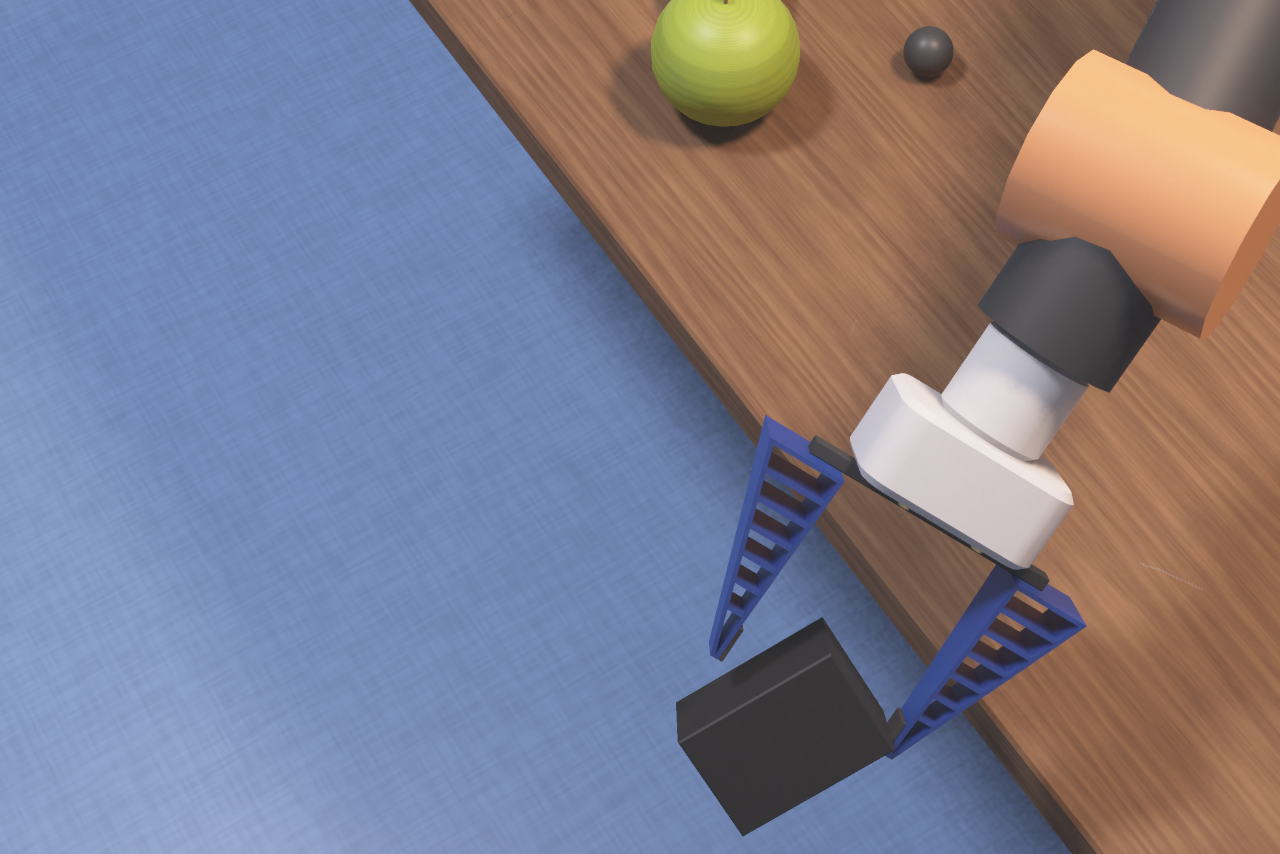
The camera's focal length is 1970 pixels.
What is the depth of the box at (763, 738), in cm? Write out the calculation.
Physical size ≈ 7.6 cm
Endpoints: (701, 775), (863, 680)
Apparent size = √((863 − 701)² + (775 − 680)²) = 188 px
Depth = focal length × physical size / apparent size = 1970 × 7.6 / 188 = 79.6 cm
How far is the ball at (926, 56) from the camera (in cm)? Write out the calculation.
Physical size ≈ 2.7 cm
Endpoints: (920, 75), (936, 27)
Apparent size = √((936 − 920)² + (75 − 27)²) = 51 px
Depth = focal length × physical size / apparent size = 1970 × 2.7 / 51 = 104.3 cm
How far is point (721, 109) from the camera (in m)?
1.043
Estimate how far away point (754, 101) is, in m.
1.042
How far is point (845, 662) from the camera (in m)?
0.802
